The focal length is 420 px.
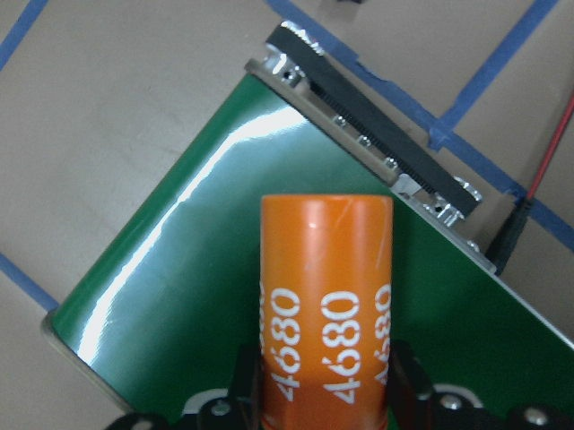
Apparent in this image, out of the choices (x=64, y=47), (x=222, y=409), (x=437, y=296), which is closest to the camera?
(x=222, y=409)

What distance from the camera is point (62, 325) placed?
0.613ft

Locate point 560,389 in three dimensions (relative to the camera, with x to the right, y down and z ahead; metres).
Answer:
(0.110, 0.070, 0.168)

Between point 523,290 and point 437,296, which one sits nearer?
point 437,296

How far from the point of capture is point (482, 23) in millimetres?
231

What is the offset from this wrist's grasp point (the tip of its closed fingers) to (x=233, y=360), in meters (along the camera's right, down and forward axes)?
(-0.036, 0.005, 0.019)

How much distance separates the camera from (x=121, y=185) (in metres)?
0.26

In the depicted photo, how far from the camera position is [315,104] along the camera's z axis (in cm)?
17.9

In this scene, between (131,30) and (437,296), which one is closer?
(437,296)

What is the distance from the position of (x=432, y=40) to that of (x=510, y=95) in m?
0.05

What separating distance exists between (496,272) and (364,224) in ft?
0.45

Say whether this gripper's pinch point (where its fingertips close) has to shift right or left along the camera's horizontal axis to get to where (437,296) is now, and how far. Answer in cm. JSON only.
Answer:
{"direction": "right", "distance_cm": 4.8}

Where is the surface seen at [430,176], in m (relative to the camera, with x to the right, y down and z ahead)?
(0.065, -0.019, 0.192)

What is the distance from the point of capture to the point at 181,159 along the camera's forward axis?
0.18 m

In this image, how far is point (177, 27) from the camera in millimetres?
250

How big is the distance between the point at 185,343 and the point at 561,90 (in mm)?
238

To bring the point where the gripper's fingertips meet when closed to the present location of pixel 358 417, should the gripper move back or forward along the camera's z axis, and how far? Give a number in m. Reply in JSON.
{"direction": "back", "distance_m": 0.027}

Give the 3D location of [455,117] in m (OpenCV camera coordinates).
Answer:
(0.094, -0.056, 0.236)

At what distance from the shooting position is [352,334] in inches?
5.16

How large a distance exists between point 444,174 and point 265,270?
101 millimetres

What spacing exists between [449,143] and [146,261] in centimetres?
17.4

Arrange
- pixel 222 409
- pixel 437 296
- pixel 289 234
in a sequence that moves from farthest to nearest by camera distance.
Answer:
pixel 437 296 > pixel 289 234 > pixel 222 409

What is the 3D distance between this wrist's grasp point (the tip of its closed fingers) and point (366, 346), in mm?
33

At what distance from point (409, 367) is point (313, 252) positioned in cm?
4.9

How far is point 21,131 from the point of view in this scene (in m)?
0.27

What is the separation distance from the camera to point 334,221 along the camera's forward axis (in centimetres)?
12.8
